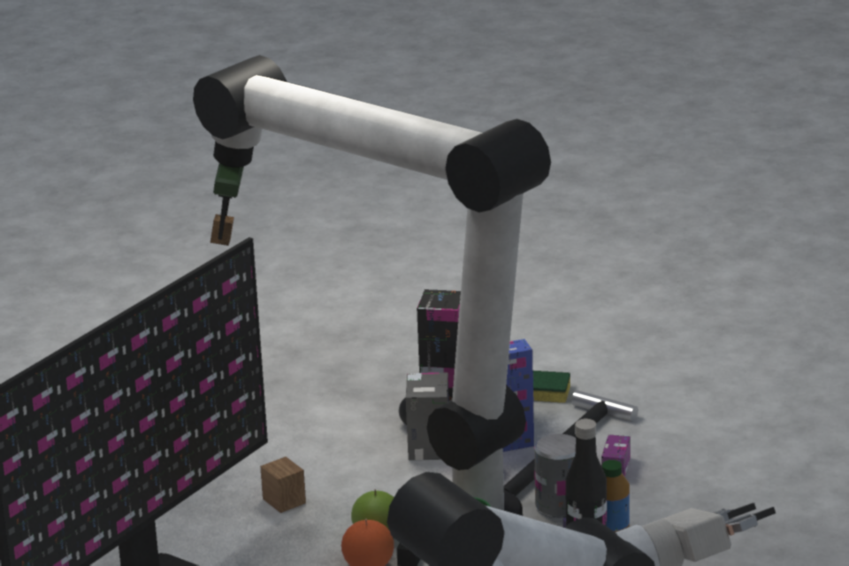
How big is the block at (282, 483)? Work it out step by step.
Real span ≈ 8.1 cm
Edge pixels: (281, 458), (285, 510)
Span in the image = √((285 - 281)² + (510 - 458)²) = 52 px
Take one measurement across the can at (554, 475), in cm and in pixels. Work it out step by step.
Real span ≈ 12.6 cm
Edge pixels: (554, 434), (554, 516)
Span in the image = 516 - 434 = 82 px
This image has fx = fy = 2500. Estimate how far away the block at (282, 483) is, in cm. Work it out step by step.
Depth = focal length × real span / span in the image = 2500 × 8.1 / 52 = 389.4 cm
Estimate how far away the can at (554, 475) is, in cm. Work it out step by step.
Depth = focal length × real span / span in the image = 2500 × 12.6 / 82 = 384.1 cm
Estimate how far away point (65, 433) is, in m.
3.392
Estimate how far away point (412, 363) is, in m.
4.291
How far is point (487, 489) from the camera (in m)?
3.747
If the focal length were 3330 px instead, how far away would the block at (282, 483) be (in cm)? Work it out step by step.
Depth = focal length × real span / span in the image = 3330 × 8.1 / 52 = 518.7 cm
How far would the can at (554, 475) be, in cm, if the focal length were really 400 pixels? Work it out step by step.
Depth = focal length × real span / span in the image = 400 × 12.6 / 82 = 61.5 cm
